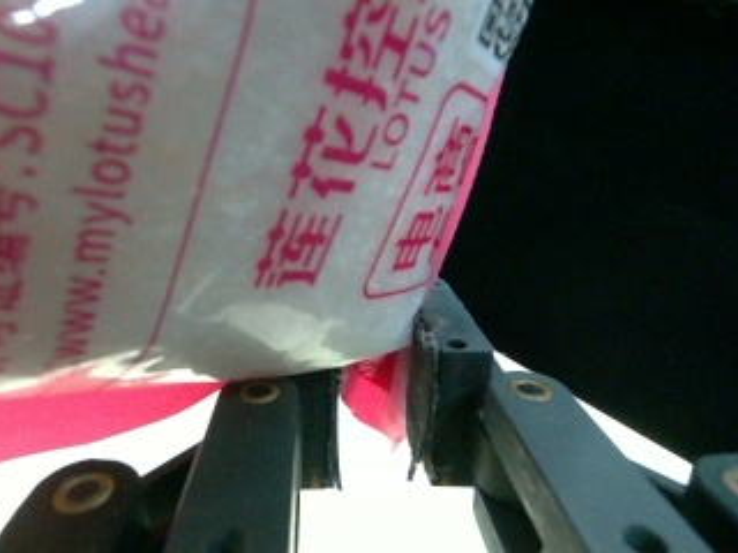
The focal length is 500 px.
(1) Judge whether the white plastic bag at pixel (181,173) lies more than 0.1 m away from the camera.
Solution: nope
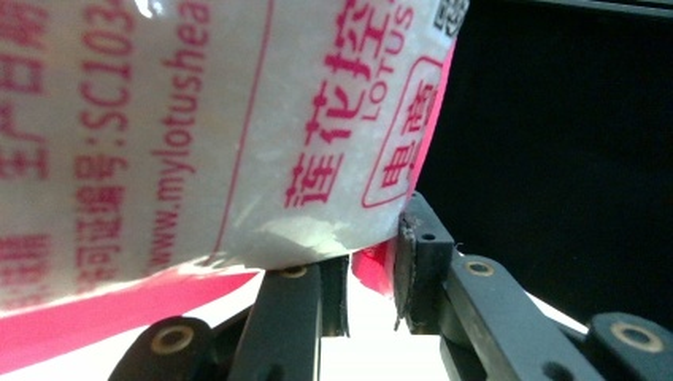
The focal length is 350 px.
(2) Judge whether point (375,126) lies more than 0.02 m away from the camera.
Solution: yep
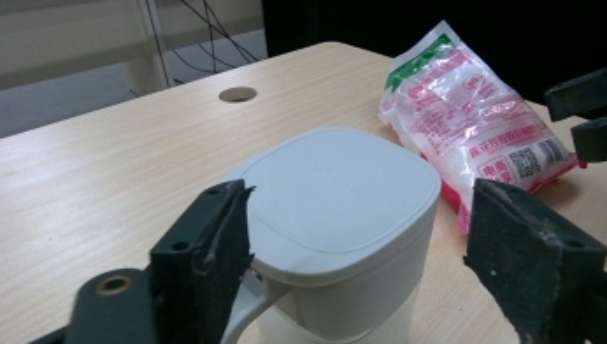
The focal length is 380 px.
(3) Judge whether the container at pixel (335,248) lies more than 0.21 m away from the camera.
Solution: nope
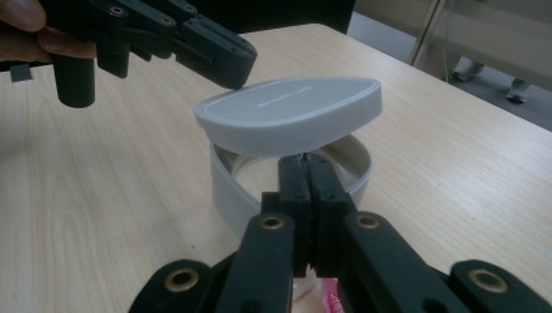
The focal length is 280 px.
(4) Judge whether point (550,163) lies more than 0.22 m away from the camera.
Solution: yep
